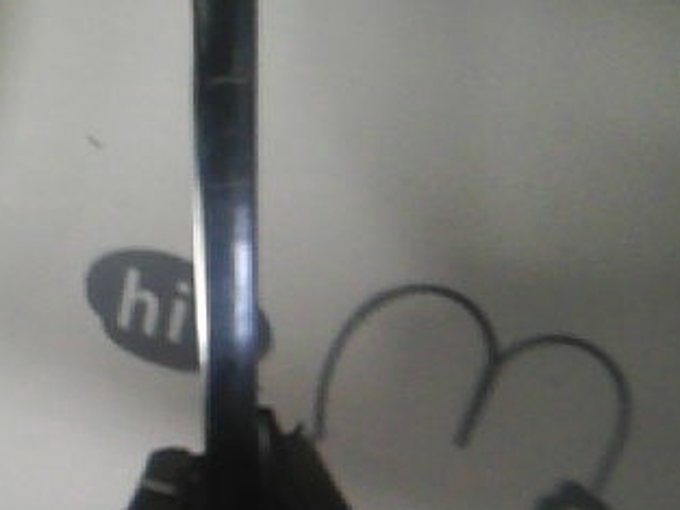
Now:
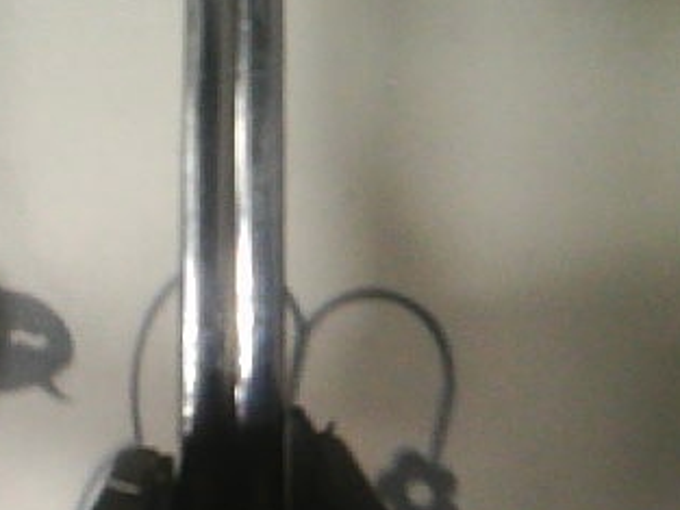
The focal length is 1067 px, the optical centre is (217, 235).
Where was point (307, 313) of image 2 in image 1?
[503, 346]
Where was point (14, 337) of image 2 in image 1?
hidden
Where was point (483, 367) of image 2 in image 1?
[655, 417]
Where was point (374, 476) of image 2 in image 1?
[536, 497]
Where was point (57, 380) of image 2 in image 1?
hidden
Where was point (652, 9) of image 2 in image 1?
out of view
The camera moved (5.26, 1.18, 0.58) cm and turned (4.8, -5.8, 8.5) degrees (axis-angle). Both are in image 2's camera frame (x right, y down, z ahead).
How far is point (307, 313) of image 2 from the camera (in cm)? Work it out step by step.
Match in image 1: (503, 346)
Lens distortion: small
Without the rotation = (503, 346) rotated by (-4.8, 5.8, -8.5) degrees = (647, 389)
Parallax in x = 647 - 307 = 340 px
Pixels from centre = 647 - 217 = 430 px
Depth = (focal length × move right - pixels from centre × move ahead) / parallax = (1067 × 5.26 - 430 × 0.58) / 340 = (5612.42 - 249.4) / 340 = 5363.02 / 340 = 15.8 cm
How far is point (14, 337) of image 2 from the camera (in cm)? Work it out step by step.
Match in image 1: hidden, so can't triangulate
Depth ≈ 16.8 cm
